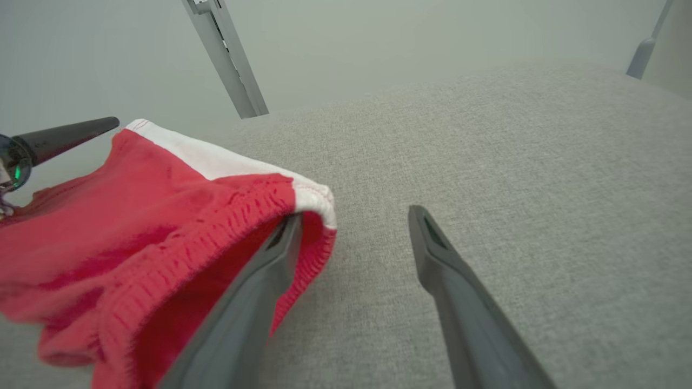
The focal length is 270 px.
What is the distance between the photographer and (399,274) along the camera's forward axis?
0.135 m

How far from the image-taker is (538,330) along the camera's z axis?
0.106 meters

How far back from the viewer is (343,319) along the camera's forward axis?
125mm

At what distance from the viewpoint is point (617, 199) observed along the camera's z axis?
142 millimetres

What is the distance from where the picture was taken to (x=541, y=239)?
133 mm

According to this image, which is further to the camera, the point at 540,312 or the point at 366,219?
the point at 366,219

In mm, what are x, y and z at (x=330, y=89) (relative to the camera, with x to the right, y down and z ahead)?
(-36, -237, 609)

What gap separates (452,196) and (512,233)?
3.8cm

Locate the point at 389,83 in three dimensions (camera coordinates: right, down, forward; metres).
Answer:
(0.100, -0.251, 0.608)

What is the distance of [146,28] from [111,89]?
17.6cm

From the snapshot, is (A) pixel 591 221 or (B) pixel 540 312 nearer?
(B) pixel 540 312

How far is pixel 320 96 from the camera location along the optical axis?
617mm

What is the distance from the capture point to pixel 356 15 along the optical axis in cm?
51.6

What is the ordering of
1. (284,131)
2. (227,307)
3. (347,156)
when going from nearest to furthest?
(227,307), (347,156), (284,131)

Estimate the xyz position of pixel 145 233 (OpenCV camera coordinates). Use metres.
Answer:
(-0.100, 0.020, 0.130)

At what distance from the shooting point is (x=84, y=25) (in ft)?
1.626

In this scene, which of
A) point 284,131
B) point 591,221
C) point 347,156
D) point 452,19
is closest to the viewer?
point 591,221

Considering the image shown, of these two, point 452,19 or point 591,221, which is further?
point 452,19

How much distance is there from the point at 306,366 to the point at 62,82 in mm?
821

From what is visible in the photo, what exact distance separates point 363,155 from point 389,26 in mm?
447

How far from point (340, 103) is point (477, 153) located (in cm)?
17.9

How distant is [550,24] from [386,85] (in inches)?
14.44

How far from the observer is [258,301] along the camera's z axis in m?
0.070
